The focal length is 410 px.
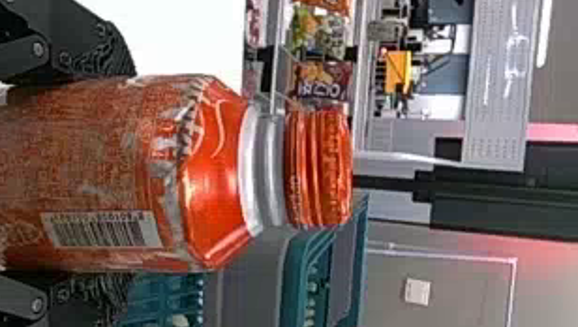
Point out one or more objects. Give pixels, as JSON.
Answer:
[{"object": "red bottle", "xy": [85, 173]}]

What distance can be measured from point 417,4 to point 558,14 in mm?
3591

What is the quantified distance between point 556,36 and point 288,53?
4789mm

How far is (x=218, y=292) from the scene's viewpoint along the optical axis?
22.8 cm

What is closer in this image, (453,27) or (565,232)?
(565,232)

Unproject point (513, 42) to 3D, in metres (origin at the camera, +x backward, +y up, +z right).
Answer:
(-1.353, 0.399, 0.740)

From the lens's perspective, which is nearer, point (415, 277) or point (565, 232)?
point (565, 232)

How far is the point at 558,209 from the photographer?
4.342ft

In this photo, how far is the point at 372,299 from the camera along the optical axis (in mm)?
2213

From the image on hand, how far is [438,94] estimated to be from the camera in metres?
7.777

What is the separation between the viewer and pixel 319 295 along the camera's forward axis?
51.5 centimetres

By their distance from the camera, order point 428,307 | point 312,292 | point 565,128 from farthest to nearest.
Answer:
1. point 428,307
2. point 565,128
3. point 312,292

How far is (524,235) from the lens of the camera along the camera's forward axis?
143.4cm

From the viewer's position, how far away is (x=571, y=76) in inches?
169.84

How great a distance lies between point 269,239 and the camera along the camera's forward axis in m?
0.229

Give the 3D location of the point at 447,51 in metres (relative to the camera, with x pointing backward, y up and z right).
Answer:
(-7.709, 2.094, 2.977)

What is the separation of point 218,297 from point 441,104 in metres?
8.144

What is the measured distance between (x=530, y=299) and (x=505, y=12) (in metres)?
1.403
